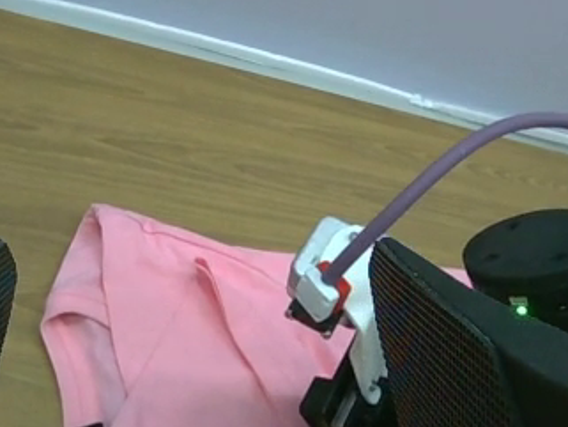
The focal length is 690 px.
camera proximity the spot at x=567, y=238 vs the spot at x=48, y=256 - the spot at x=567, y=238
more distant: the spot at x=114, y=296 or the spot at x=457, y=15 - the spot at x=457, y=15
Euclidean distance the spot at x=567, y=238 to the spot at x=457, y=15 - 0.498 metres
the spot at x=184, y=185 camera range - 0.582 metres
the spot at x=397, y=232 behind the spot at x=0, y=328 (depth) - 0.498 metres
